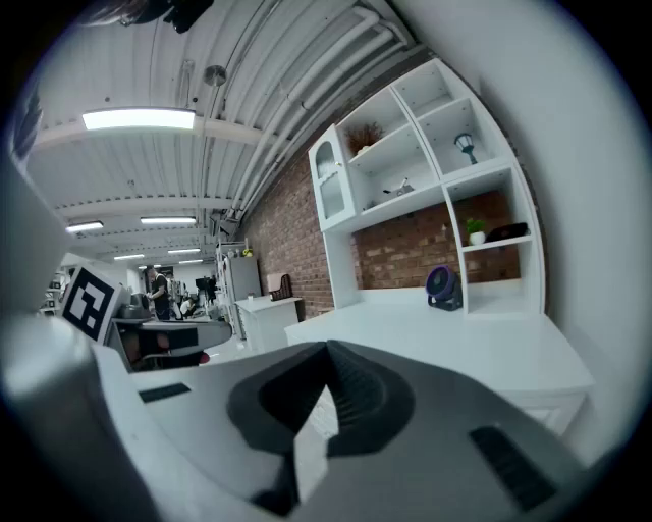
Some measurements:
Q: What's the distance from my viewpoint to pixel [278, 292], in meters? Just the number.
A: 1.84
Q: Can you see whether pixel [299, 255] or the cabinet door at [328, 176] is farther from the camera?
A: pixel [299, 255]
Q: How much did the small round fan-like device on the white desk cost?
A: The photo can't show what the device cost, so I can't tell.
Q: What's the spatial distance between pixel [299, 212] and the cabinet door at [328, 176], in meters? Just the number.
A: 0.89
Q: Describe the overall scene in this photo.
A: A gripper is in the foreground, facing a white desk with a white shelving hutch set against a brick wall. The shelves hold a few decorations, including plants. To the left, a large workshop-like room with bright ceiling lights, exposed pipes and various equipment stretches into the background.
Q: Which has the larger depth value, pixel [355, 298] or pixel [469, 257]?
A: pixel [355, 298]
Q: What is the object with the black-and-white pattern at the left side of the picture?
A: It is a white panel or box face with a square black-and-white marker, like a fiducial tag.
